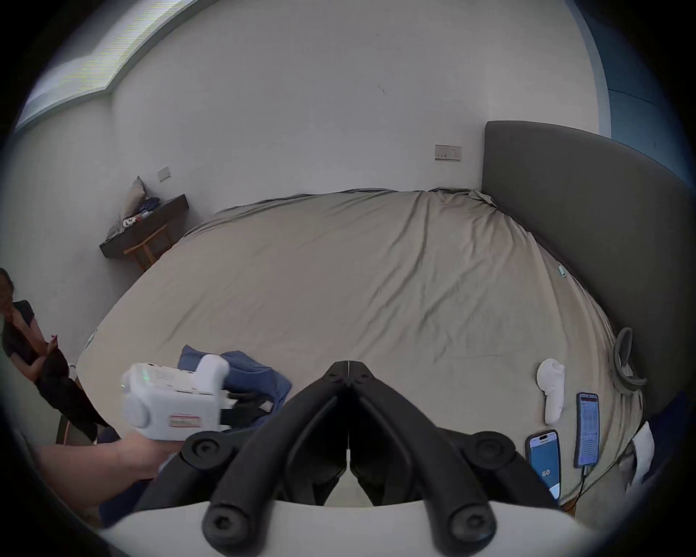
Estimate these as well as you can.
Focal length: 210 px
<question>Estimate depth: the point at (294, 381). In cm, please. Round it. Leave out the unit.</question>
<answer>34</answer>
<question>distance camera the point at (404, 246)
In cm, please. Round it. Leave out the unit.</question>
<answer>66</answer>
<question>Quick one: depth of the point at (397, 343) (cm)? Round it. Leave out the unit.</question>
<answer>39</answer>
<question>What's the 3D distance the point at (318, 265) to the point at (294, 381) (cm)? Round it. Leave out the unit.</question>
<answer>36</answer>
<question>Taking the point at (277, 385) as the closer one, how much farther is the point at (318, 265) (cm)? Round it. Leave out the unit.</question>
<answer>30</answer>
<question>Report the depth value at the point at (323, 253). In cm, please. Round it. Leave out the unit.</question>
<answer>67</answer>
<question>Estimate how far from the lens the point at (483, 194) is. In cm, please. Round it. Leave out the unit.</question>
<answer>99</answer>
